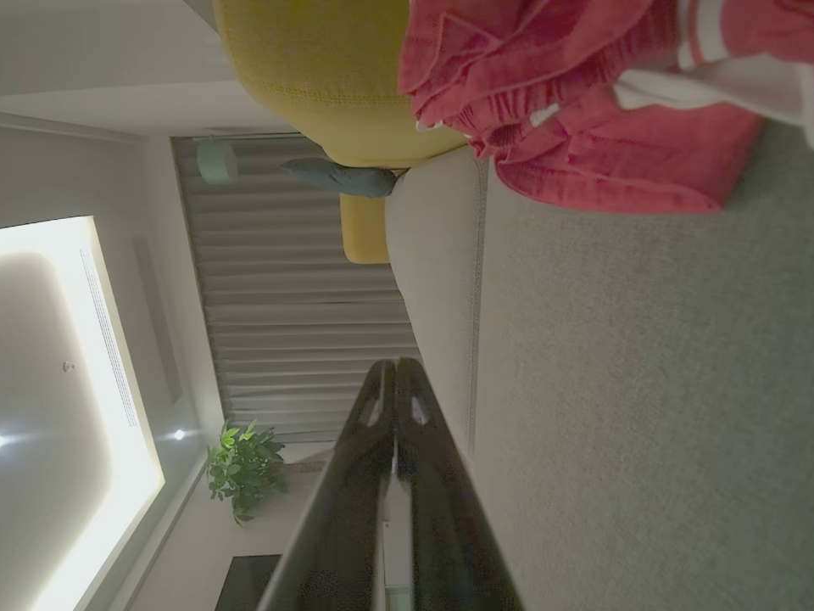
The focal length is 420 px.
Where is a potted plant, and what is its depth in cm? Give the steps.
Position in the image: (246, 480)
Endpoints: (212, 494), (274, 440)
Size in the image = √((274 - 212)² + (494 - 440)²) = 82 px
True size ≈ 69.8 cm
Distance from the camera = focal length · true size / size in the image = 420 · 69.8 / 82 = 357.5 cm
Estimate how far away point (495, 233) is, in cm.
35.6
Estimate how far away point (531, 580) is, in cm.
30.3
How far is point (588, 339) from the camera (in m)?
0.209
